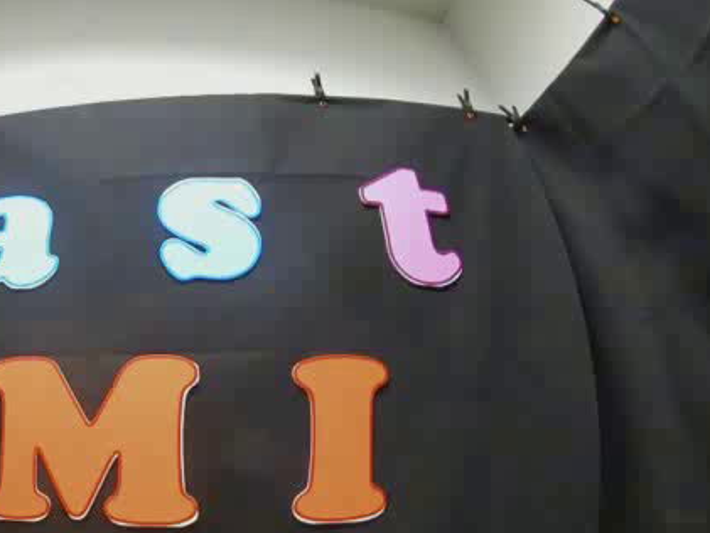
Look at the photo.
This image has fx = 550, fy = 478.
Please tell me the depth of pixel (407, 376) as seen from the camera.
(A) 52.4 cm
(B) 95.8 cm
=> B
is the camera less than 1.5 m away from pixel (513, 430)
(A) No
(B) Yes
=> B
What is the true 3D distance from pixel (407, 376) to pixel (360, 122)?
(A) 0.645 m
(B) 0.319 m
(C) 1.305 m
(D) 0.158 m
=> A
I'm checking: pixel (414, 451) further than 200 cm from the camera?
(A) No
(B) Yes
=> A
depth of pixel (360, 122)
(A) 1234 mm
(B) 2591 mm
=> A
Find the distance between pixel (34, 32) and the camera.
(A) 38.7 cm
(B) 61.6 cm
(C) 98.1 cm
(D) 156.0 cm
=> D
